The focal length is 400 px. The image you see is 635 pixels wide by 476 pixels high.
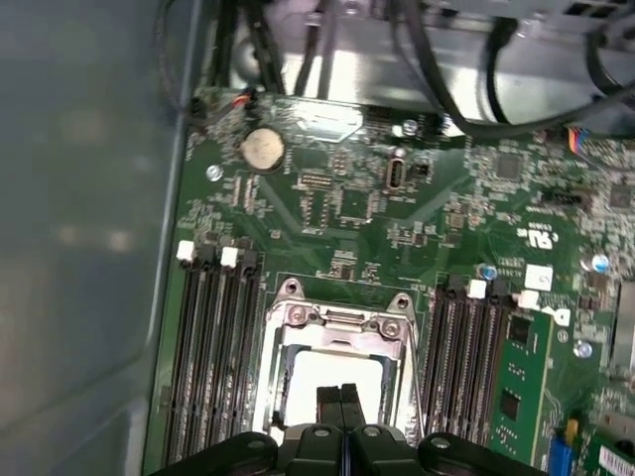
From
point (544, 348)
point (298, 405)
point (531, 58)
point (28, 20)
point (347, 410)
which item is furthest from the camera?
point (531, 58)

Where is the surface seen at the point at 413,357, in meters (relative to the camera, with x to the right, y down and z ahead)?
(0.048, 0.057, 0.194)

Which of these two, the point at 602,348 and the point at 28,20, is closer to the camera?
the point at 28,20

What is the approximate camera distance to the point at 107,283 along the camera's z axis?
0.147m

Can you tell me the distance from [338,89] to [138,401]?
0.189 metres

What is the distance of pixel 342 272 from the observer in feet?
0.647

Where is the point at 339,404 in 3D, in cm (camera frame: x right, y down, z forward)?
(0.9, 5.7, 13.7)

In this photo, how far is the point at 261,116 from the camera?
19.9 cm

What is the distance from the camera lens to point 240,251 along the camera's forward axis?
0.183 m

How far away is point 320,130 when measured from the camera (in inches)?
7.81

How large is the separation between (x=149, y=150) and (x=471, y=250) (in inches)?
6.22

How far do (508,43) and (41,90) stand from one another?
0.216m

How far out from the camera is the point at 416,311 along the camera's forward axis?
0.644ft

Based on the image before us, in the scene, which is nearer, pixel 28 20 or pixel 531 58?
pixel 28 20

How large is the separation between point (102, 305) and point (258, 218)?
81mm

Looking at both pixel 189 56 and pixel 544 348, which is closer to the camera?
pixel 544 348

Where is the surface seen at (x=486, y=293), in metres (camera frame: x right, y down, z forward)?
(0.080, 0.024, 0.184)

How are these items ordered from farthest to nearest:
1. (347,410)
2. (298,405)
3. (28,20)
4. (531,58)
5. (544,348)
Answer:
(531,58) > (298,405) > (544,348) > (347,410) > (28,20)

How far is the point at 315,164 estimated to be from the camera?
198mm

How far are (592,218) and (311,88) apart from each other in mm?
160

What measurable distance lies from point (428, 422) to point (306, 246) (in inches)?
4.18

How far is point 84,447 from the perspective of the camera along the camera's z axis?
0.482 feet

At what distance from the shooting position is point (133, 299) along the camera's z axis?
6.70 inches
